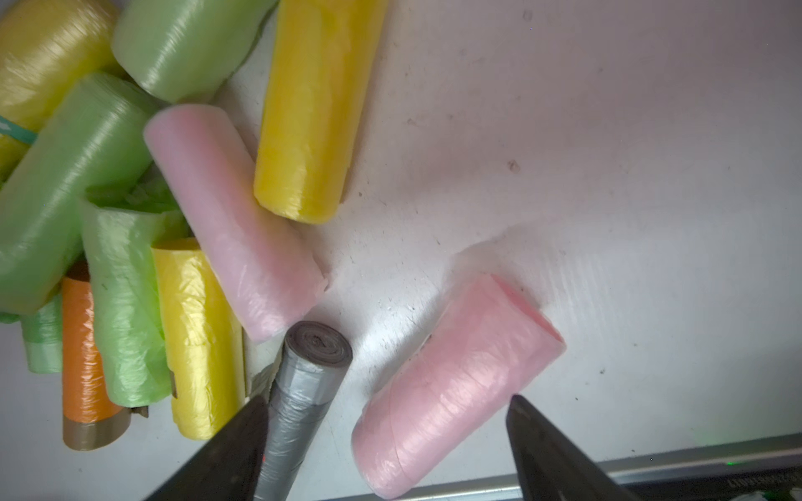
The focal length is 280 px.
Operator: Which object has less sideways clearance from the picture's right border, the light green roll @ (182, 44) or the yellow roll @ (330, 32)?
Robot: The yellow roll.
Operator: Which of the light green roll @ (182, 44) or the yellow roll @ (330, 32) does not have the other one to its right, from the camera's view?
Robot: The yellow roll.
Operator: After a quarter turn to the right, which edge would the pink roll @ (271, 280) be closer to, the bottom or top?
Robot: Top.
